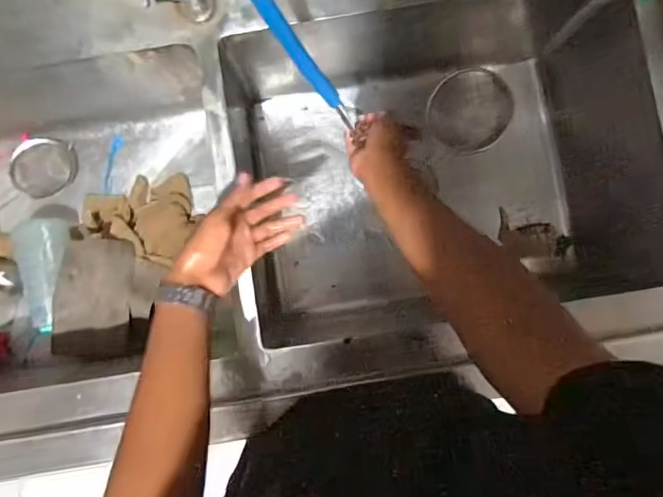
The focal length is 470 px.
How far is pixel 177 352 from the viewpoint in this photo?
45.8cm

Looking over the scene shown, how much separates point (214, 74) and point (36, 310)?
1.817 ft

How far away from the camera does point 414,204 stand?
522mm

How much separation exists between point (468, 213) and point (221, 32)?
0.572 m

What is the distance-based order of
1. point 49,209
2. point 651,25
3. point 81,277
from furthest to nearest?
point 49,209, point 81,277, point 651,25

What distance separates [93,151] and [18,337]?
38.5 cm

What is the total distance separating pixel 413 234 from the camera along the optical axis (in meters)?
0.509

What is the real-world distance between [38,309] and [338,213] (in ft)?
1.874

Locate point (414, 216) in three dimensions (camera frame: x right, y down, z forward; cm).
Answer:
(9.1, -3.6, 51.5)

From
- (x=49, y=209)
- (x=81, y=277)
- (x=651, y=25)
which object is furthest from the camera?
(x=49, y=209)

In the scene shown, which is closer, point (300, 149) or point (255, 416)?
point (255, 416)

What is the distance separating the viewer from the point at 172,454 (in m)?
0.426

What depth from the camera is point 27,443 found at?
38.37 inches

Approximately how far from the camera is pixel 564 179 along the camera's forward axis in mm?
895

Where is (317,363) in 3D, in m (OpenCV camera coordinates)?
(-0.020, 0.155, 0.652)

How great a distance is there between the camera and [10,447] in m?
0.937

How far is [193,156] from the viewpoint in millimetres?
959

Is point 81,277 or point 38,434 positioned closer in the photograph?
point 81,277

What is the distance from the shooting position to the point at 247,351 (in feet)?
2.125

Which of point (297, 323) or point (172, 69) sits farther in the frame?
point (297, 323)

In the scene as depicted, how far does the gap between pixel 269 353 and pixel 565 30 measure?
710 millimetres

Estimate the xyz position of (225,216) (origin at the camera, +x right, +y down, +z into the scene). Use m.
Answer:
(-0.118, -0.036, 0.512)

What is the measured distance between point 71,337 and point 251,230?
45.0 centimetres
